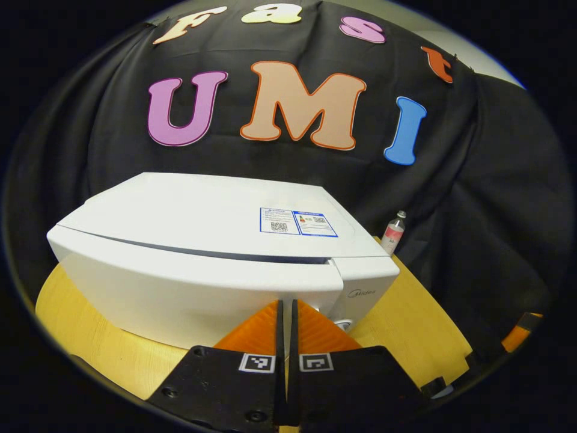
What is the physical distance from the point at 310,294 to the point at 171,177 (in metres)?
0.311

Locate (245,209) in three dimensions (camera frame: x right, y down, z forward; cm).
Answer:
(-5.1, -0.9, 22.2)

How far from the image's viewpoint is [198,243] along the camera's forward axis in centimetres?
14.8

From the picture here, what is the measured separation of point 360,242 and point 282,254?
0.093 meters

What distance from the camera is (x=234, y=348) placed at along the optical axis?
0.074 m

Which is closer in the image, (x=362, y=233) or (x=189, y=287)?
(x=189, y=287)

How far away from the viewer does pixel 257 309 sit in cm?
13.5

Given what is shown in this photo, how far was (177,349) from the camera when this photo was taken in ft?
0.607

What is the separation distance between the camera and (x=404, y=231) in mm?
690

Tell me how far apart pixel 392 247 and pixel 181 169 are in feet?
2.445

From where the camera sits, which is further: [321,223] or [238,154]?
[238,154]

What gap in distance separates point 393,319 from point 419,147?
60.6 cm

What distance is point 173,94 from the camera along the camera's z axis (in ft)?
1.410

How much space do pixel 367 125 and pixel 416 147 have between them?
20.1cm

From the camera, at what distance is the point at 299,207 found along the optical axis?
0.253 meters

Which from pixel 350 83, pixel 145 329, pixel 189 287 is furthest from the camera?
pixel 350 83

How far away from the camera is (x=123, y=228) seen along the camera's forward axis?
13.7 centimetres

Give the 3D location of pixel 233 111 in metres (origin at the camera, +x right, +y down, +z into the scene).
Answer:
(-0.162, -0.354, 0.475)

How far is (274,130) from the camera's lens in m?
0.505

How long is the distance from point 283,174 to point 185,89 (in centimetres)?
48.2

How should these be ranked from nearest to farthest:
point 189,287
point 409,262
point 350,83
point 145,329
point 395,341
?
1. point 189,287
2. point 145,329
3. point 395,341
4. point 350,83
5. point 409,262

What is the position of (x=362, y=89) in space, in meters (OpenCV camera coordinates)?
(0.230, -0.448, 0.436)

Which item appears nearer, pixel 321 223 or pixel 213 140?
pixel 321 223
